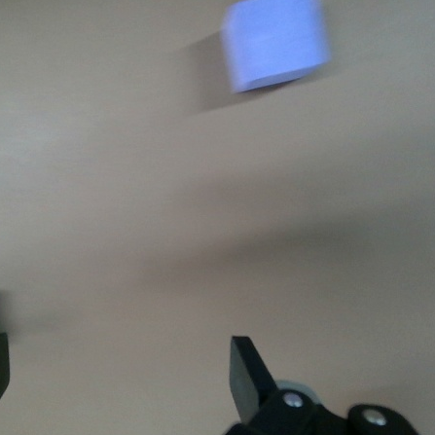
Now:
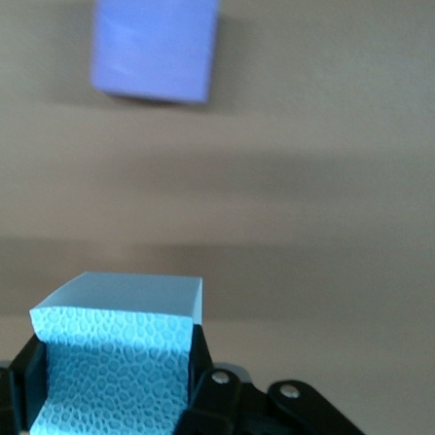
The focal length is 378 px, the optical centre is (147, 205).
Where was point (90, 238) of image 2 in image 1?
[259, 201]
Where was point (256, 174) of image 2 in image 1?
[372, 111]
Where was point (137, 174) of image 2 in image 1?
[280, 141]
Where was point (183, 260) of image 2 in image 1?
[336, 196]
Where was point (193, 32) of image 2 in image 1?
[304, 22]
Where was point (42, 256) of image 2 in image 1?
[226, 226]
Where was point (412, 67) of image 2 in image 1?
out of view
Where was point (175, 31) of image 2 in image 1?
[292, 26]
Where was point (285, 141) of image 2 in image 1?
[387, 78]
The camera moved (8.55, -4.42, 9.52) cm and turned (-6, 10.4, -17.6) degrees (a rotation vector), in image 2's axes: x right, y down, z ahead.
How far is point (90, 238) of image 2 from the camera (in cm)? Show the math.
Match in image 1: (259, 201)
Lens distortion: small
With the camera's turn undone = (259, 201) rotated by (6, -10.4, 17.6) degrees = (191, 185)
Parallax in x = 191 − 90 = 101 px
Pixels from centre = 191 − 147 = 44 px
Depth = (focal length × move right − pixels from centre × move ahead) / parallax = (378 × 8.55 − 44 × 9.52) / 101 = (3231.9 − 418.88) / 101 = 2813.02 / 101 = 27.9 cm
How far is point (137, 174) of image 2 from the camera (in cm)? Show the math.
Match in image 1: (280, 141)
Lens distortion: small
With the camera's turn undone = (280, 141) rotated by (6, -10.4, 17.6) degrees = (228, 136)
Parallax in x = 228 − 137 = 91 px
Pixels from centre = 228 − 147 = 81 px
Depth = (focal length × move right − pixels from centre × move ahead) / parallax = (378 × 8.55 − 81 × 9.52) / 91 = (3231.9 − 771.12) / 91 = 2460.78 / 91 = 27.0 cm
